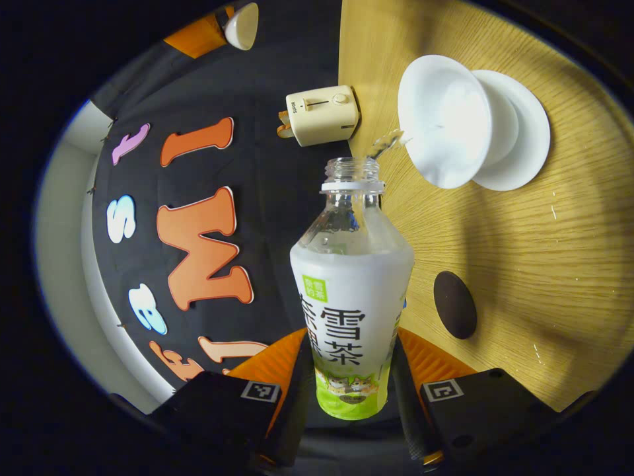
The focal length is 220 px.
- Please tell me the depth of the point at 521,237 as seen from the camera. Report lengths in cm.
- 9.3 cm.
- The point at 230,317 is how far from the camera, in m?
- 0.561 m.
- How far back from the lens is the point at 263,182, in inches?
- 23.3 in.
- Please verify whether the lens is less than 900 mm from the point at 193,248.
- Yep.
